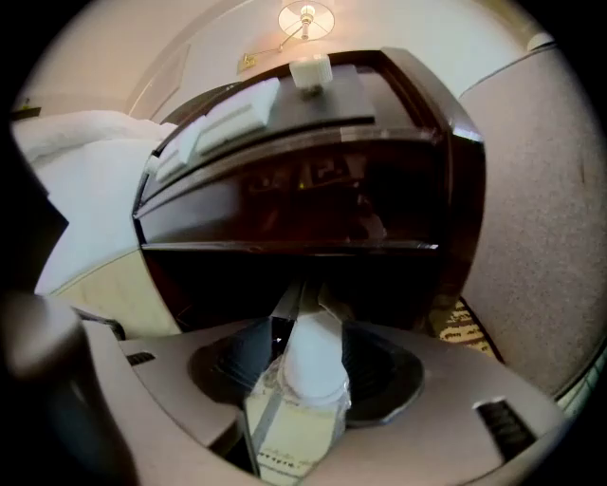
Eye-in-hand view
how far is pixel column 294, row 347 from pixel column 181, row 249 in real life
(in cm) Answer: Close to 19.3 cm.
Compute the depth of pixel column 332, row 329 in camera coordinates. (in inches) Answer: It's roughly 7.0 in from the lens.
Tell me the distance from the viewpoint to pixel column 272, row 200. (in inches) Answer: About 3.8 in from the camera.
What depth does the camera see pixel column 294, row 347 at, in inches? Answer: Looks like 6.4 in.
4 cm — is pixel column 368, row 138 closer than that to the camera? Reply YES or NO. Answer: NO
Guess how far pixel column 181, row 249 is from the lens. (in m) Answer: Depth: 0.150 m.
